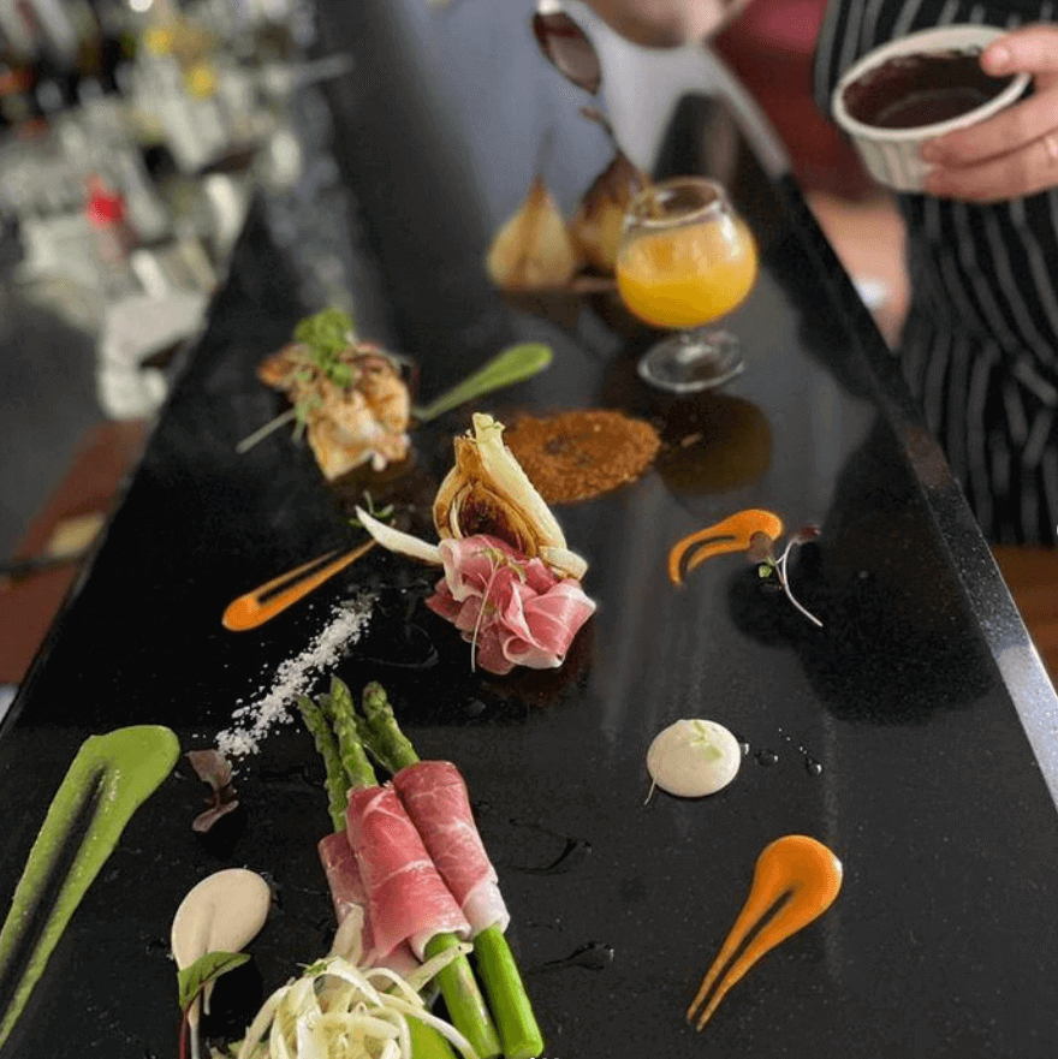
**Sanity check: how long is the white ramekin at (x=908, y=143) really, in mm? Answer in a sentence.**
The true length of the white ramekin at (x=908, y=143), not its pixel size, is 89 mm.

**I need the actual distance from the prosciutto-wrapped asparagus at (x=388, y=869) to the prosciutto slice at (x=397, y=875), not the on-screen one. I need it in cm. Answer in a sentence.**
The 3D distance between the prosciutto-wrapped asparagus at (x=388, y=869) and the prosciutto slice at (x=397, y=875) comes to 0.4 cm.

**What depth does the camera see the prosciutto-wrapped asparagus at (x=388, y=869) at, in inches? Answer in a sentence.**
Relative to the camera, the prosciutto-wrapped asparagus at (x=388, y=869) sits at a depth of 23.7 in.

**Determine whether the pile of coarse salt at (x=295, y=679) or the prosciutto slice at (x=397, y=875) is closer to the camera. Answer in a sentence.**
Between the pile of coarse salt at (x=295, y=679) and the prosciutto slice at (x=397, y=875), the one more in the foreground is the prosciutto slice.

